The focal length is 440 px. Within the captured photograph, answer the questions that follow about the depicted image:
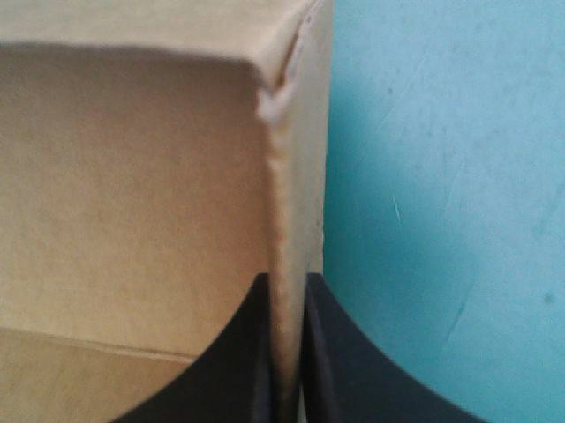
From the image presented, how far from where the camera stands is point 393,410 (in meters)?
0.061

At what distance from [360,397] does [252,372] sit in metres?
0.018

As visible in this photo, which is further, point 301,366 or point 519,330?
point 519,330

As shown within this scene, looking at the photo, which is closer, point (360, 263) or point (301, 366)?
point (301, 366)

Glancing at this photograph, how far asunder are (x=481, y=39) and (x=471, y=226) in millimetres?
86

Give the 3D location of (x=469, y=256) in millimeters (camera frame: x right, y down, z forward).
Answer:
(87, 31, 204)

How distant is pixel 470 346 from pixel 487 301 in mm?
23

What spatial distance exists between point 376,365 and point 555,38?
18.5 cm

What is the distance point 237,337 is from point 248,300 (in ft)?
0.051

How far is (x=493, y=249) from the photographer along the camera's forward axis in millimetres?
202

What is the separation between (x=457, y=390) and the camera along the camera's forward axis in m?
0.206

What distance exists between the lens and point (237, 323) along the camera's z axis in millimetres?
91

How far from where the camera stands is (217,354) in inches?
3.12

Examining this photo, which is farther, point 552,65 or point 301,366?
point 552,65

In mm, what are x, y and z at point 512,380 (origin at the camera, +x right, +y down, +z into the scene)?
(105, 86, 200)

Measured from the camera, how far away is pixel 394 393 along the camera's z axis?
0.066m

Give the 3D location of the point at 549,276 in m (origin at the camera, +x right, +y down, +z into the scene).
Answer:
(0.119, 0.038, 0.196)

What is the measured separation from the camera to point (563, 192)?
194 millimetres

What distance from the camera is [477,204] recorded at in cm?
20.3

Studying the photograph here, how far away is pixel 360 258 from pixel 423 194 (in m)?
0.043

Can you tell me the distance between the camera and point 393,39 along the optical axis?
0.210 meters
